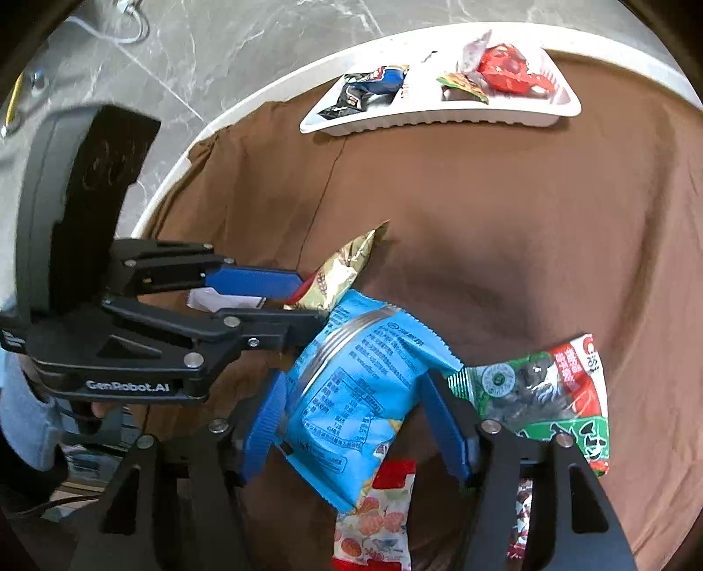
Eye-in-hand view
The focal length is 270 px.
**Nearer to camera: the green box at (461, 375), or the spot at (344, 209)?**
not found

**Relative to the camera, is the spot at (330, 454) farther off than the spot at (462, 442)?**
yep

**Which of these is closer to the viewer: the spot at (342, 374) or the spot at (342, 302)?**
spot at (342, 374)

